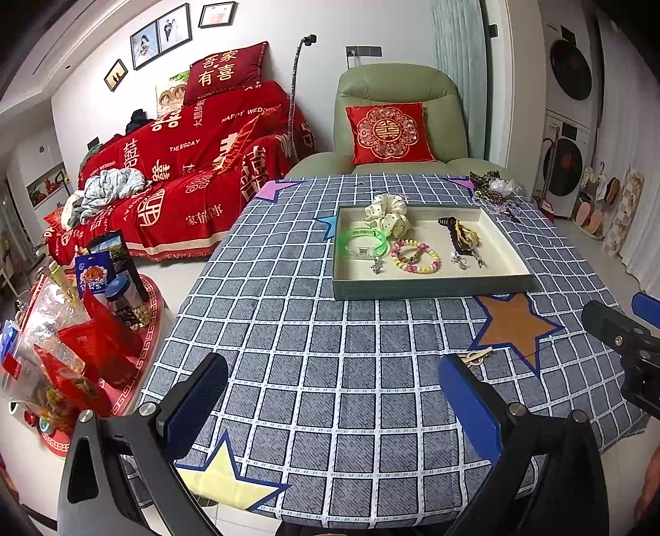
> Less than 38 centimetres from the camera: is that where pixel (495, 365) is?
yes
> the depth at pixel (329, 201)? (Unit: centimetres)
55 centimetres
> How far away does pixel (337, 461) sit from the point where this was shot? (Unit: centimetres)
18 centimetres
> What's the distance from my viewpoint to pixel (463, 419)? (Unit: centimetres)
8 centimetres
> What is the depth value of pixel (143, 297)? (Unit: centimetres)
64 centimetres
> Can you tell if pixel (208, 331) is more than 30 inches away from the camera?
no
